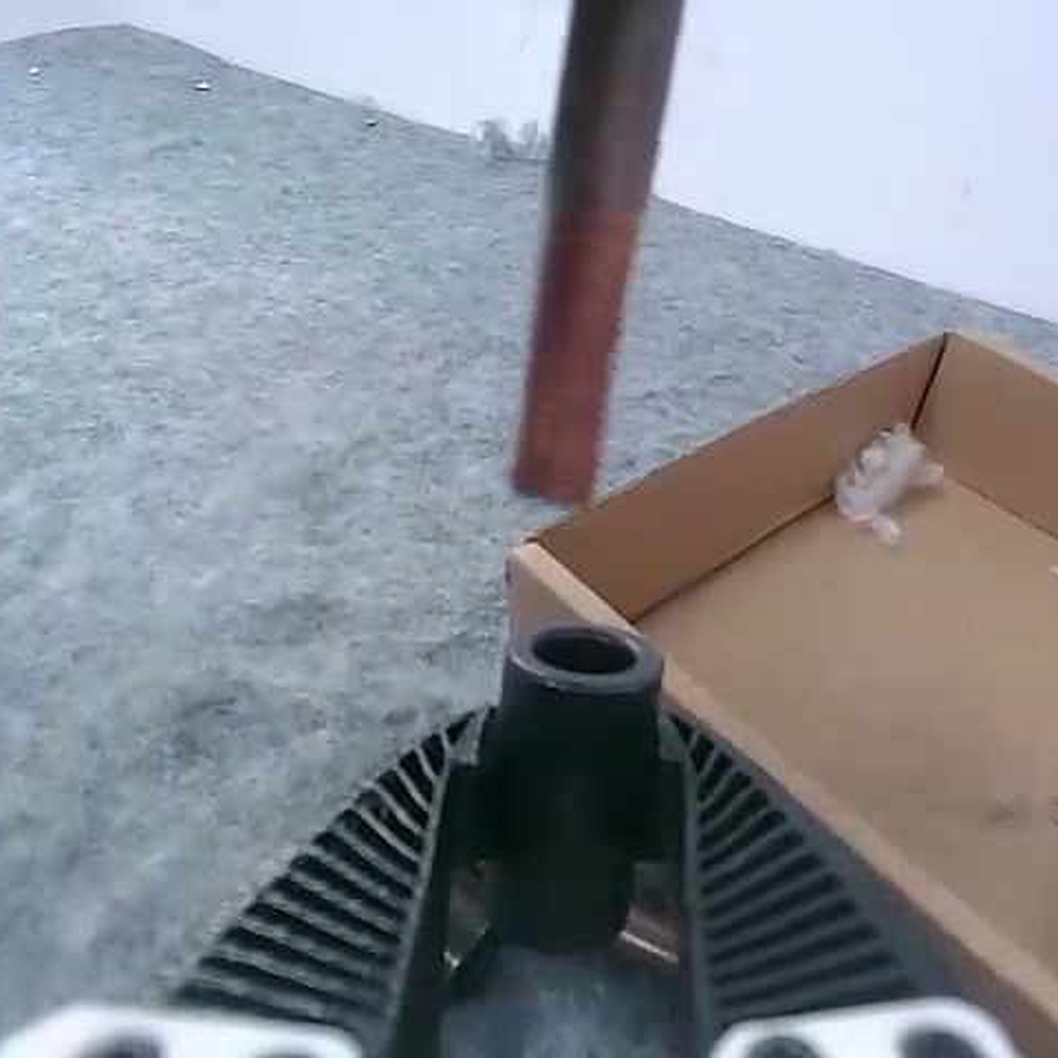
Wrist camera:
1. What does the black sleeve at 569,752 measure lengthwise?
around 3.9 cm
2. Quick one: depth of the black sleeve at 569,752?
around 11.2 cm
3. Looking at the black sleeve at 569,752, how wide is it?
around 2.1 cm
4. Depth reading at the box at 940,640?
around 22.7 cm
5. Checking: how far is the black sleeve at 569,752 from the box at 940,640?
around 13.9 cm
